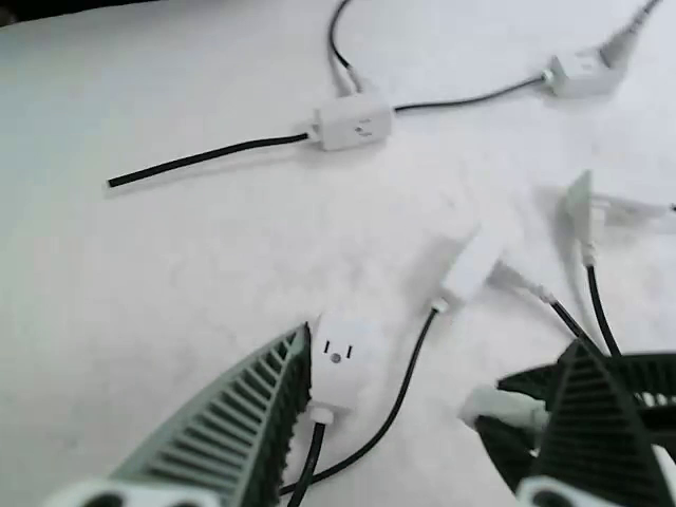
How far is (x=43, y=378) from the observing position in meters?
0.245

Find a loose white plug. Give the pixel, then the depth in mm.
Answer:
(474, 264), 263 mm

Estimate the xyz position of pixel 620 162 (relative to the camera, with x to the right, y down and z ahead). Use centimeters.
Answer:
(17.3, -5.1, 28.5)

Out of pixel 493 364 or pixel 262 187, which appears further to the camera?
pixel 262 187

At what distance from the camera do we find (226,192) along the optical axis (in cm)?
27.9

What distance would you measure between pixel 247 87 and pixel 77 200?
0.122 m

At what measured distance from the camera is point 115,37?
319mm

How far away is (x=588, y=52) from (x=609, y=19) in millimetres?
36

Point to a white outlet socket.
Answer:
[344, 359]

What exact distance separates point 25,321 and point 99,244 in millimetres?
54

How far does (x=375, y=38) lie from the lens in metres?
0.319

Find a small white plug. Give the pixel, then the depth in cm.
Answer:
(496, 408), 12.7 cm

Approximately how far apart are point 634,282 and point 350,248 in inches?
6.04

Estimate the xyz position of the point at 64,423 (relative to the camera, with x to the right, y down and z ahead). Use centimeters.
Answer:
(-12.9, 8.6, 23.7)

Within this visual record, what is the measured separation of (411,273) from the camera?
0.261 m

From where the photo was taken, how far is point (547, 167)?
0.284 m

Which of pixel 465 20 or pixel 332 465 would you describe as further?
pixel 465 20

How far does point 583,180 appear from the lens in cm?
28.1

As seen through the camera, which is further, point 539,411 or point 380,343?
point 380,343

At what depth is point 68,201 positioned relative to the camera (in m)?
0.278
